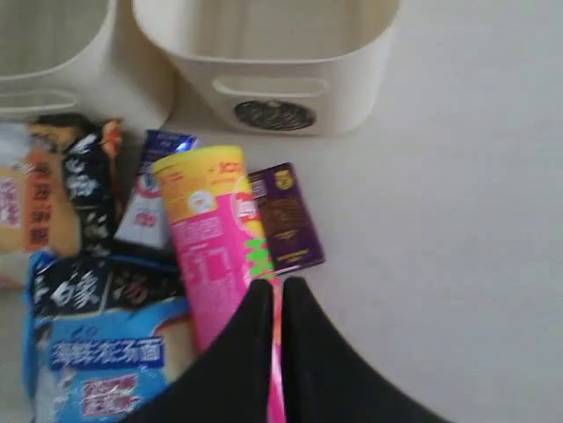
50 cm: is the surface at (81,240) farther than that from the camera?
nope
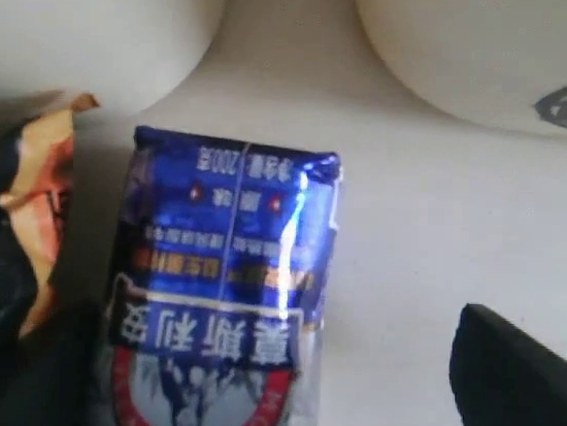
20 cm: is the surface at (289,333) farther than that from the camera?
nope
